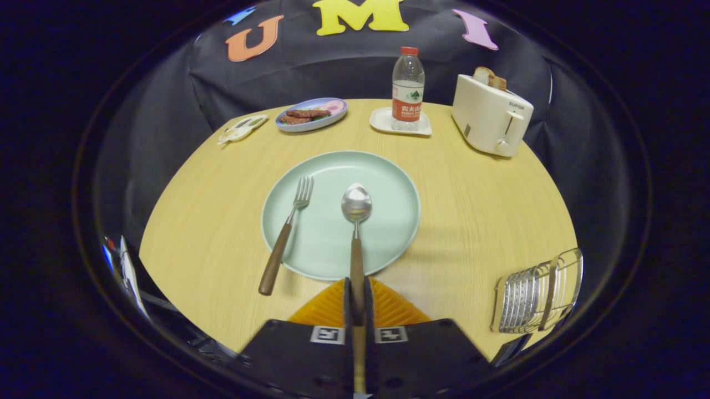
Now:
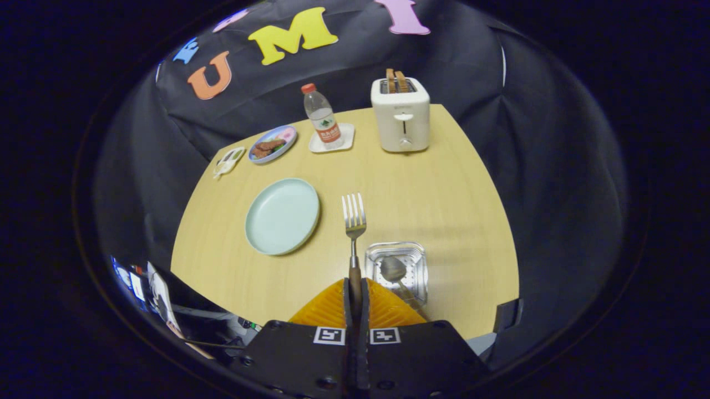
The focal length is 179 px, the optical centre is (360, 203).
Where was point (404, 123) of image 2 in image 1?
[510, 122]
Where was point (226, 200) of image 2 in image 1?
[227, 175]
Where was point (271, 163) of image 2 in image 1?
[308, 133]
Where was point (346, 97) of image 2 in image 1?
hidden
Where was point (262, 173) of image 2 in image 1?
[293, 144]
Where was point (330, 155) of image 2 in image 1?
[400, 138]
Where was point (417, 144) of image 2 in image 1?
[511, 150]
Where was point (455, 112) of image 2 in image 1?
hidden
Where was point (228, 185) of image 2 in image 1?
[235, 156]
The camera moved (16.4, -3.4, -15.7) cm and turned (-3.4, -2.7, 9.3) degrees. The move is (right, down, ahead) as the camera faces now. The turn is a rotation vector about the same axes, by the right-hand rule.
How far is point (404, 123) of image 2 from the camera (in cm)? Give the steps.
In image 1: (510, 122)
Lens distortion: too large to triangulate
Depth by eye ≈ 33.7 cm
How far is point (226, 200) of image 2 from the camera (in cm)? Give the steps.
In image 1: (227, 175)
Lens distortion: too large to triangulate
Depth by eye ≈ 48.5 cm
